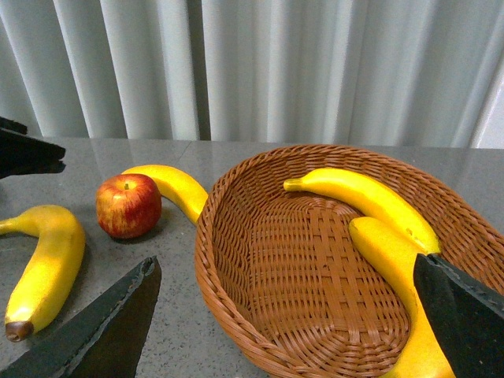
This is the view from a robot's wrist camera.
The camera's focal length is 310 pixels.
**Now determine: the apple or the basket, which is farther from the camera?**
the apple

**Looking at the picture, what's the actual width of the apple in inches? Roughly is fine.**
3in

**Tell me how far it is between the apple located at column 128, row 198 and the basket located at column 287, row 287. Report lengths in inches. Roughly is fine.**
7in

